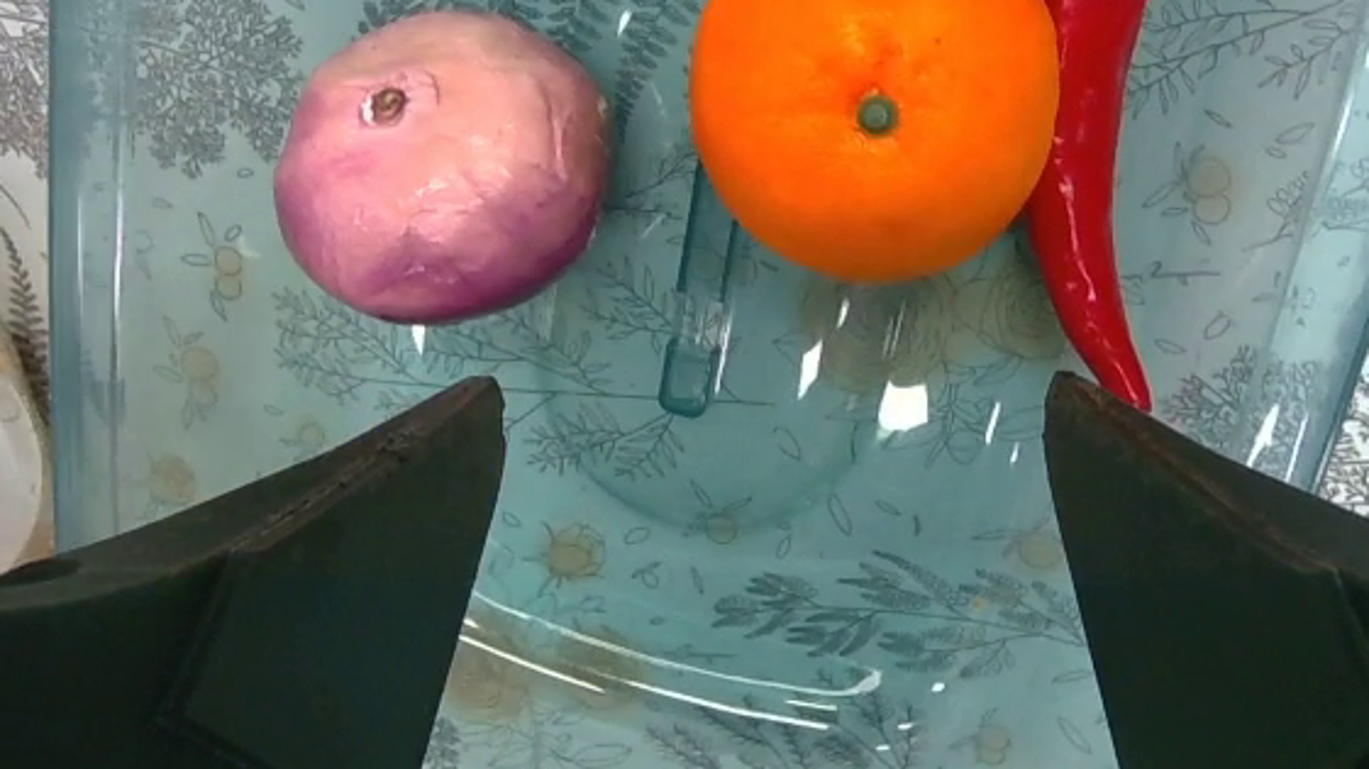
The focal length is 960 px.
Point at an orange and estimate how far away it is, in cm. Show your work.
Pixel: (874, 45)
Endpoints: (691, 90), (1055, 90)
Span in the image = 1055 - 691 = 364 px
Real span ≈ 6.8 cm
Depth = focal length · real span / span in the image = 960 · 6.8 / 364 = 17.9 cm
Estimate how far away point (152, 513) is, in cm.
31.3
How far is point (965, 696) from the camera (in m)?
0.271
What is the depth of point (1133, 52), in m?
0.228
